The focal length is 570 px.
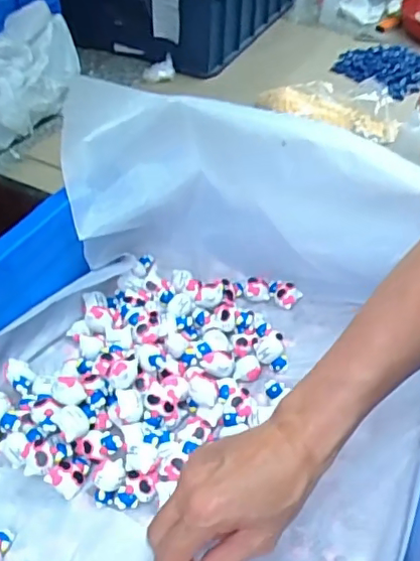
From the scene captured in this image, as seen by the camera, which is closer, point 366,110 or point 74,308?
point 74,308

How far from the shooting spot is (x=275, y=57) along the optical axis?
1112mm

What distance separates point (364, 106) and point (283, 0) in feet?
1.456

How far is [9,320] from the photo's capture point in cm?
48.0

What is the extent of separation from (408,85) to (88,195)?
2.485 feet

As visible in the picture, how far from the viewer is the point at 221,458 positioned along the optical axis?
33.1cm

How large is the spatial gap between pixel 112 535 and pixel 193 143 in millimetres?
328

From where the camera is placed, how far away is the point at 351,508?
1.332 feet

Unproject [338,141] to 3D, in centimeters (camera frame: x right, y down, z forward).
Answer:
(10.5, -11.2, 46.7)

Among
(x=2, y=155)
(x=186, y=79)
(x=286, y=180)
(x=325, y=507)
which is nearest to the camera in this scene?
(x=325, y=507)

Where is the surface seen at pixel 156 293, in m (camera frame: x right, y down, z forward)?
(-0.052, 0.014, 0.560)

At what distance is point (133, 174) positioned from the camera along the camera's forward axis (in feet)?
1.776

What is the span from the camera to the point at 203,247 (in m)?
0.591

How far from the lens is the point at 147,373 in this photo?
1.517ft

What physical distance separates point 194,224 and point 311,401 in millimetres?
285

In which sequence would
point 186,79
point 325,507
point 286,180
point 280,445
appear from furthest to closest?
point 186,79 > point 286,180 > point 325,507 > point 280,445

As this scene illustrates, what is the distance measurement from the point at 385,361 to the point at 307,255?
212 millimetres

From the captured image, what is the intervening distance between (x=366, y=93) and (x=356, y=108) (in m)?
0.026

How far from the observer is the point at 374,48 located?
1.120m

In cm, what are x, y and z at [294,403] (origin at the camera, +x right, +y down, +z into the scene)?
(5.2, 7.6, 34.3)

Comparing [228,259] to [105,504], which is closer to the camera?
[105,504]

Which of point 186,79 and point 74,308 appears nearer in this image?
point 74,308

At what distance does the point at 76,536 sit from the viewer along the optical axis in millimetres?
398
